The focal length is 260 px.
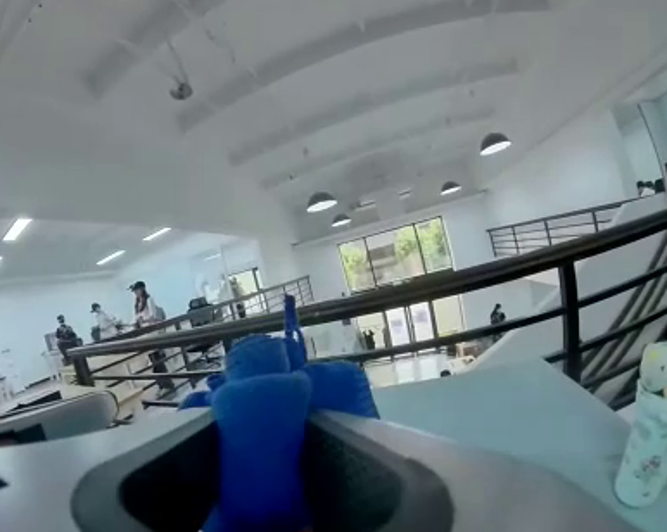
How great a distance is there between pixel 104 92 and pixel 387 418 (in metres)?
3.484

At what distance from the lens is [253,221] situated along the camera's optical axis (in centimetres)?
531.5

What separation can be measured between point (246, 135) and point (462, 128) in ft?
14.856

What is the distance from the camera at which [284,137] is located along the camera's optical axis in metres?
4.416

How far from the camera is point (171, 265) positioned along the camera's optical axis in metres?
5.135

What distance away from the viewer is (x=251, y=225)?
518.9 centimetres

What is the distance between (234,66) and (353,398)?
3.709m

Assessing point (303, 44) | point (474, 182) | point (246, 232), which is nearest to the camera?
point (303, 44)

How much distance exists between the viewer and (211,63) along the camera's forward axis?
2.375m

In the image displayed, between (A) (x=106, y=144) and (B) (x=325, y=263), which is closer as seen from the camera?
(A) (x=106, y=144)

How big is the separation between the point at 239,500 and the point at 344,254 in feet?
22.853

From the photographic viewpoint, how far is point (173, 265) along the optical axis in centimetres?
513.5

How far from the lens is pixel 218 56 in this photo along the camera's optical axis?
232.9 centimetres

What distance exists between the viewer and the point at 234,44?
89.03 inches

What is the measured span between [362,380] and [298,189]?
6.679m

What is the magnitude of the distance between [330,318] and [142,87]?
3252mm

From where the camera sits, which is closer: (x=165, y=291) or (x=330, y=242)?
(x=165, y=291)

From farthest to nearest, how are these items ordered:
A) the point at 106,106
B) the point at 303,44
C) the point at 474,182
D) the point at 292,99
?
the point at 474,182
the point at 292,99
the point at 303,44
the point at 106,106

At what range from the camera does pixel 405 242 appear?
272.43 inches

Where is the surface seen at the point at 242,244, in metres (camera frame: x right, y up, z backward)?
(-1.955, 0.491, -5.404)

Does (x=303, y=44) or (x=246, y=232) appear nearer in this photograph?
(x=303, y=44)

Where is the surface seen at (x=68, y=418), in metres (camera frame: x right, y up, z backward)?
(-0.154, -0.096, -0.089)

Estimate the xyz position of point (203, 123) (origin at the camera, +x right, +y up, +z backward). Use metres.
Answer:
(-1.845, 2.201, -3.296)
